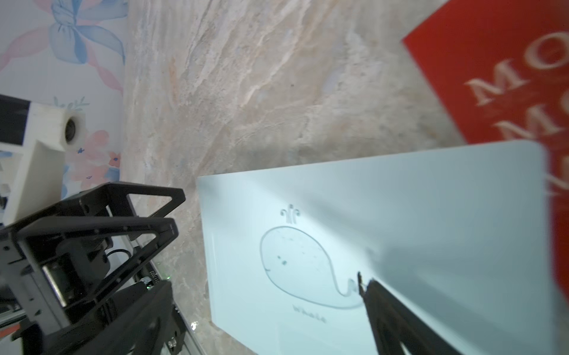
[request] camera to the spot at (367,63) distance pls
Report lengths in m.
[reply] around 0.12 m
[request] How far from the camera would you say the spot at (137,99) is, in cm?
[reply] around 35 cm
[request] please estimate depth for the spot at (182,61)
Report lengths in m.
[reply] around 0.25 m
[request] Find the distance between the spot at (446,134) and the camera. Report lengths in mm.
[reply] around 104 mm
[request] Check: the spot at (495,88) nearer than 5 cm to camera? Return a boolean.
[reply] false
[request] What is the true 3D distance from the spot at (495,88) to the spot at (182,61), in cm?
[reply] around 29 cm
